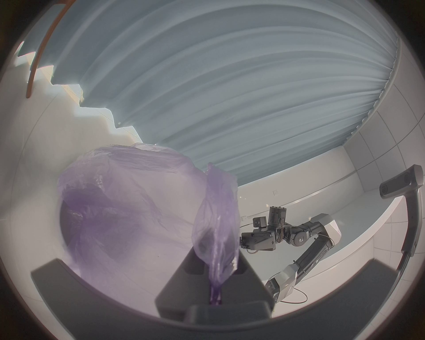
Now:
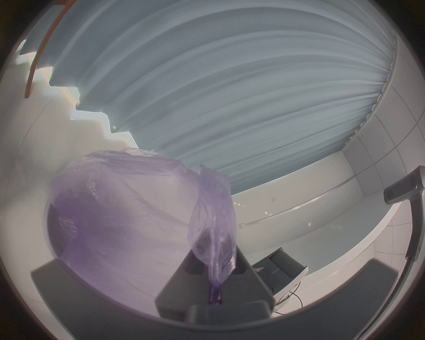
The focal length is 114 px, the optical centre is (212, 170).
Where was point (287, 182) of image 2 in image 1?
[288, 176]
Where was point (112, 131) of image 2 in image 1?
[116, 126]
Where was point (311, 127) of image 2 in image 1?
[313, 122]
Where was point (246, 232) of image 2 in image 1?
[247, 224]
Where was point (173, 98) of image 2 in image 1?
[177, 93]
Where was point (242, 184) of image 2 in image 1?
[243, 178]
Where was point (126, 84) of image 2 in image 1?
[130, 80]
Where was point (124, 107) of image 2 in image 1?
[128, 103]
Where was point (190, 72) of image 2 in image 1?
[193, 68]
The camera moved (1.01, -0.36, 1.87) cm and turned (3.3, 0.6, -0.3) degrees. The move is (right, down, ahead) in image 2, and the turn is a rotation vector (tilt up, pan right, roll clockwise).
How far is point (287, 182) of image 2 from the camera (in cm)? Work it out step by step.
In image 1: (288, 176)
Lens distortion: too large to triangulate
Depth ≈ 176.0 cm
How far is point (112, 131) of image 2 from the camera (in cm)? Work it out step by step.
In image 1: (116, 126)
Lens distortion: too large to triangulate
Depth ≈ 44.5 cm
